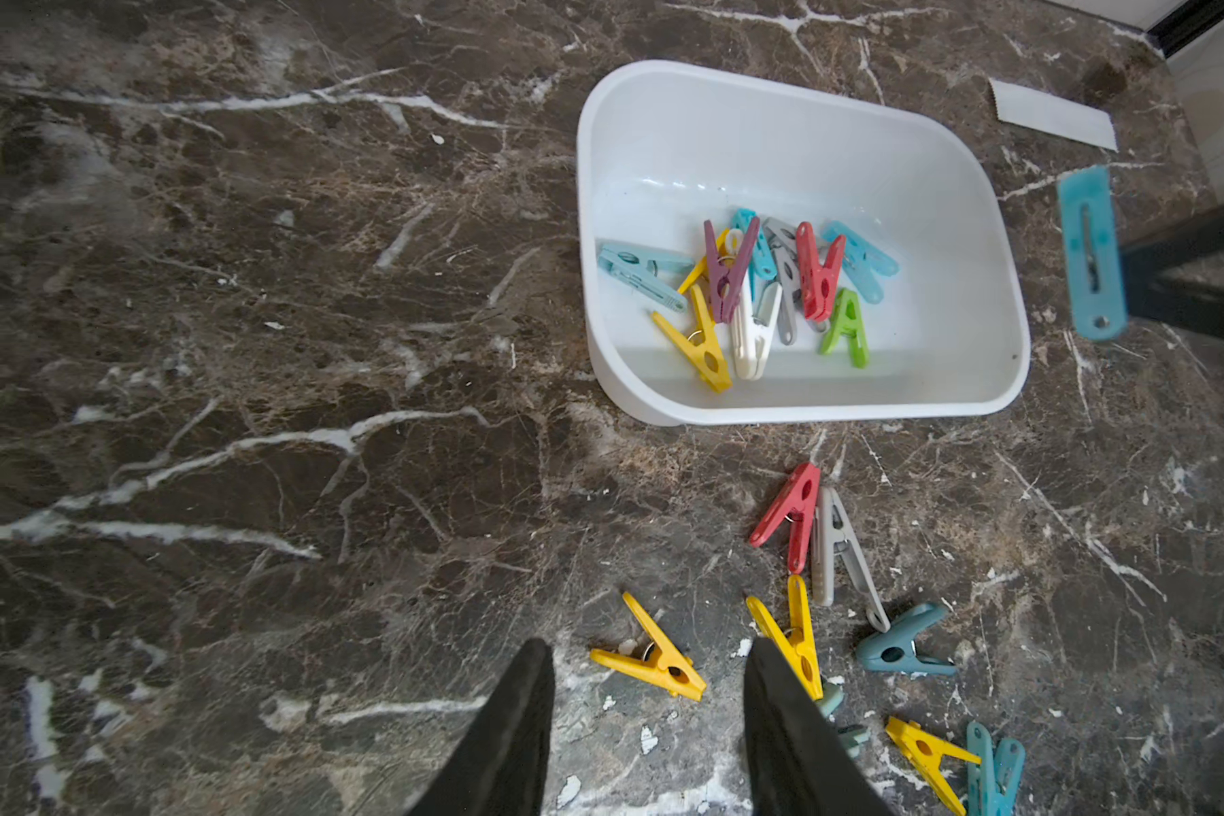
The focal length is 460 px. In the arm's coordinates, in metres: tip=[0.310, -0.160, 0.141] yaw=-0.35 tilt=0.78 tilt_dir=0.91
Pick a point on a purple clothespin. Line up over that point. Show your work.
Purple clothespin: at (723, 276)
Spot straight below the gripper: (566, 597)
Gap right in the picture ≈ 0.071 m
Gap up in the picture ≈ 0.152 m
Picture right, in the arm's axes = (cos(yaw), sin(yaw)) = (cos(-0.35), sin(-0.35)) = (0.939, -0.343)
Picture up, in the arm's axes = (-sin(yaw), cos(yaw)) = (0.343, 0.939)
Move = gap right · picture right + gap up · picture up = 0.071 · (0.939, -0.343) + 0.152 · (0.343, 0.939) = (0.119, 0.118) m
Target = tip + move = (0.310, -0.160) + (0.119, 0.118) = (0.429, -0.042) m
Distance to move = √(0.119² + 0.118²) = 0.168 m
Already lined up (within 0.02 m)? 0.168 ≥ 0.02, so no
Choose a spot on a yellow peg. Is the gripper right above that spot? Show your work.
Yellow peg: at (664, 670)
Spot straight below the gripper: (566, 597)
Gap right in the picture ≈ 0.045 m
Gap up in the picture ≈ -0.029 m
Picture right, in the arm's axes = (cos(yaw), sin(yaw)) = (cos(-0.35), sin(-0.35)) = (0.939, -0.343)
Picture up, in the arm's axes = (-sin(yaw), cos(yaw)) = (0.343, 0.939)
Move = gap right · picture right + gap up · picture up = 0.045 · (0.939, -0.343) + (-0.029) · (0.343, 0.939) = (0.032, -0.043) m
Target = tip + move = (0.310, -0.160) + (0.032, -0.043) = (0.342, -0.203) m
Distance to move = √(0.032² + (-0.043)²) = 0.054 m
Lined up (within 0.02 m)? 0.054 ≥ 0.02, so no
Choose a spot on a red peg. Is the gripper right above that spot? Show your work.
Red peg: at (795, 502)
Spot straight below the gripper: (566, 597)
Gap right in the picture ≈ 0.119 m
Gap up in the picture ≈ 0.044 m
Picture right, in the arm's axes = (cos(yaw), sin(yaw)) = (cos(-0.35), sin(-0.35)) = (0.939, -0.343)
Picture up, in the arm's axes = (-sin(yaw), cos(yaw)) = (0.343, 0.939)
Move = gap right · picture right + gap up · picture up = 0.119 · (0.939, -0.343) + 0.044 · (0.343, 0.939) = (0.127, 0.000) m
Target = tip + move = (0.310, -0.160) + (0.127, 0.000) = (0.437, -0.160) m
Distance to move = √(0.127² + 0.000²) = 0.127 m
Lined up (within 0.02 m)? 0.127 ≥ 0.02, so no
